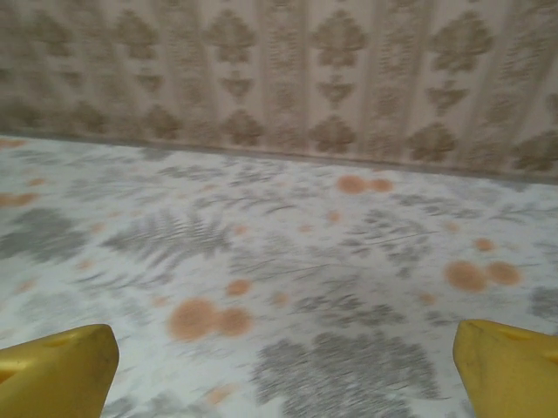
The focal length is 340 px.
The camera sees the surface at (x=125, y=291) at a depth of thirty-six centimetres.
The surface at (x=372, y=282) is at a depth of thirty-five centimetres.
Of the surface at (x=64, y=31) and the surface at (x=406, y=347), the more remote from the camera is the surface at (x=64, y=31).
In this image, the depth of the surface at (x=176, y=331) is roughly thirty-three centimetres.
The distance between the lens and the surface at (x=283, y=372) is twenty-nine centimetres.
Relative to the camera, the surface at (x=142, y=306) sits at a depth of thirty-five centimetres.
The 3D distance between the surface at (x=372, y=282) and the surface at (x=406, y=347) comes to seven centimetres.
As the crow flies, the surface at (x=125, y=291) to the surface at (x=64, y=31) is forty centimetres.
